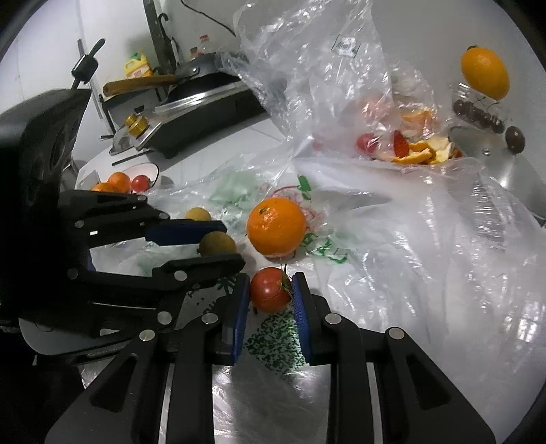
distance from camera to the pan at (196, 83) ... 0.401 m
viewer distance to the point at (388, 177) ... 0.102 m
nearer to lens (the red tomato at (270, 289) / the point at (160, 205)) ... The red tomato at (270, 289)
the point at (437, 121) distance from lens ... 0.209 m
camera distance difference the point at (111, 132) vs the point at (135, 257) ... 0.902 m
